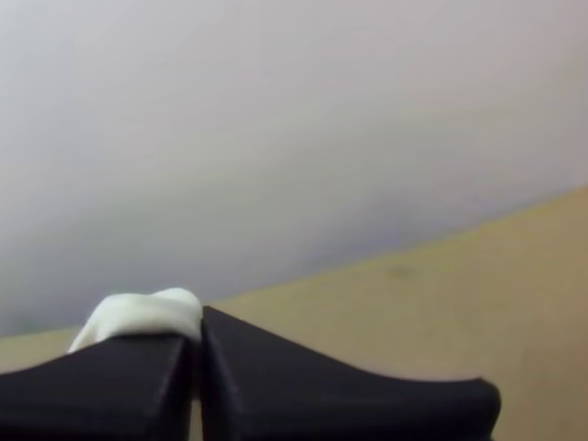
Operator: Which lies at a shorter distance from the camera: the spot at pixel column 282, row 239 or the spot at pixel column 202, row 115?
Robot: The spot at pixel column 202, row 115.
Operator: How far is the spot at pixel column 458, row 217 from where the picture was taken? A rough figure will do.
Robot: Approx. 613 millimetres.
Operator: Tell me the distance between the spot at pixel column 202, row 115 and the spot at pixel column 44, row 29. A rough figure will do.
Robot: Approx. 256 millimetres.
